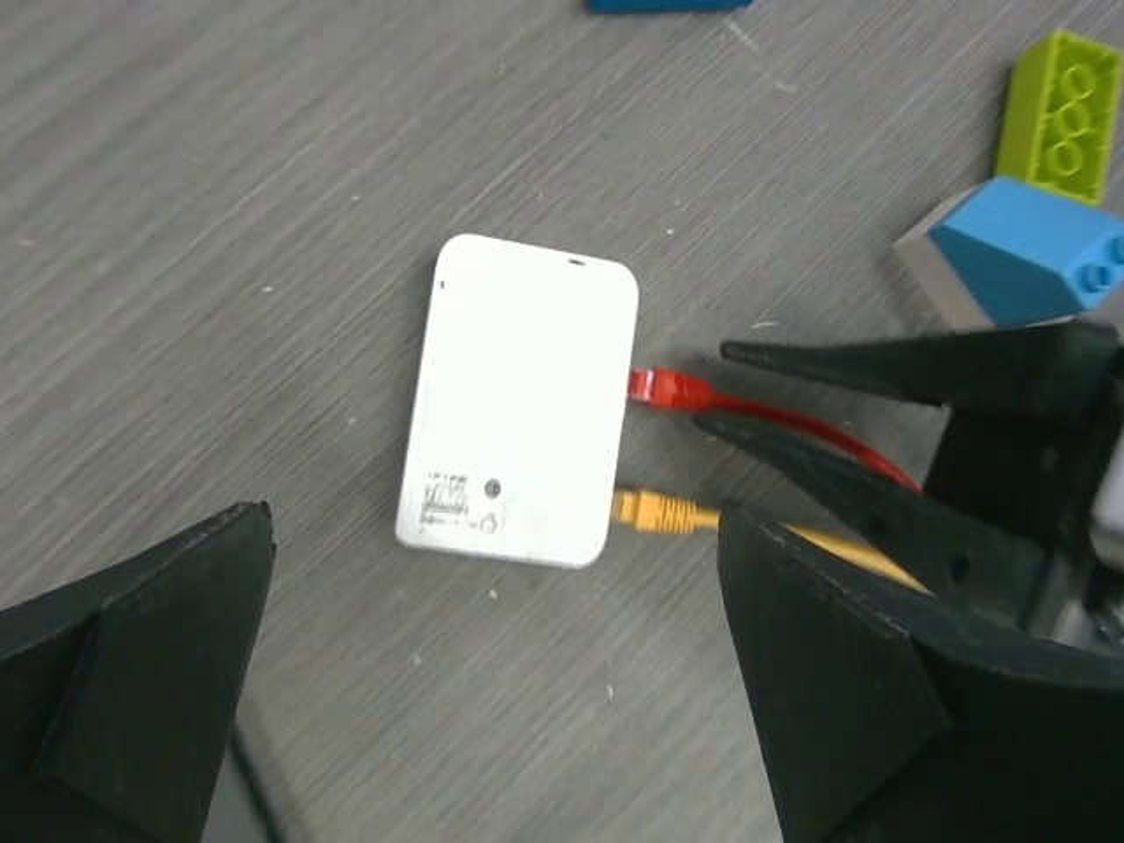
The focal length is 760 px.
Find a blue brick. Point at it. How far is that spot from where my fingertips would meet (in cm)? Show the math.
Where the fingertips would meet: at (492, 517), depth ≈ 14.9 cm
Blue brick: at (1040, 253), depth ≈ 25.7 cm
Ahead = object depth - fingertip depth = 25.7 - 14.9 = 10.8 cm
Right of the fingertips ≈ 18.5 cm
Down from the fingertips ≈ -7.7 cm
Distance = √(ahead² + right² + down²) = √(10.8² + 18.5² + (-7.7)²) = 22.8 cm
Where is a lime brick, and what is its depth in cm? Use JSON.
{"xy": [1072, 69], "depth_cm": 30.0}
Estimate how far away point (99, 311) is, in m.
0.252
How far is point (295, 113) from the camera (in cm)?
26.7
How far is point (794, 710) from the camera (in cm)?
10.8
